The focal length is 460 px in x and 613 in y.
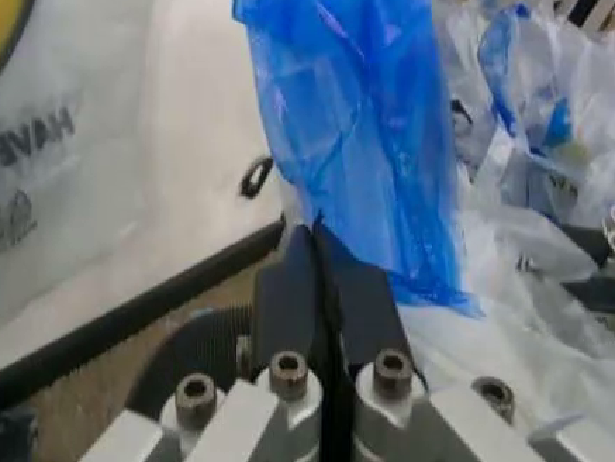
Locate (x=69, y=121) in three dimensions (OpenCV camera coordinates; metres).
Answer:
(-0.162, -0.056, 0.301)

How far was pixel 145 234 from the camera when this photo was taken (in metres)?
0.497

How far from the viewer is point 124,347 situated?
1.838 ft

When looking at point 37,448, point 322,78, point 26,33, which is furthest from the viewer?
point 37,448

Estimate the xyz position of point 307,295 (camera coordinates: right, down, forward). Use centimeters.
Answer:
(0.0, 1.2, 11.4)

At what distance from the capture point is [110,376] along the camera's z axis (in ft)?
1.742

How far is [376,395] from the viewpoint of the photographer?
8.8 cm

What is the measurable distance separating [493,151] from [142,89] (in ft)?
2.001

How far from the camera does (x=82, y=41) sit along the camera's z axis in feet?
0.949

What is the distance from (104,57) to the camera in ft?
1.020

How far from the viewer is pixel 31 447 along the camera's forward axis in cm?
44.4

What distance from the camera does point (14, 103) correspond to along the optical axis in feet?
0.845

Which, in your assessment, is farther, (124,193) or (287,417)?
(124,193)

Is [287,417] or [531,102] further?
[531,102]

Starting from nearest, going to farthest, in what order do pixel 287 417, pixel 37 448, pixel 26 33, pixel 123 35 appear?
pixel 287 417 → pixel 26 33 → pixel 123 35 → pixel 37 448

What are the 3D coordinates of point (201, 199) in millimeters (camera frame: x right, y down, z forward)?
(-128, -28, 550)

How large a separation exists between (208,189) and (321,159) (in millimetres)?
419

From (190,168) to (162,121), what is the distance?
7.6 centimetres

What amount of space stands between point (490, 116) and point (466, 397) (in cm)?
81.4

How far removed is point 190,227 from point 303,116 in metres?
0.433

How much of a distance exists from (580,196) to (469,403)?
781mm

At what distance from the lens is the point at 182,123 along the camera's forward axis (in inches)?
17.77

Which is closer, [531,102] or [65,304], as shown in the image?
[65,304]
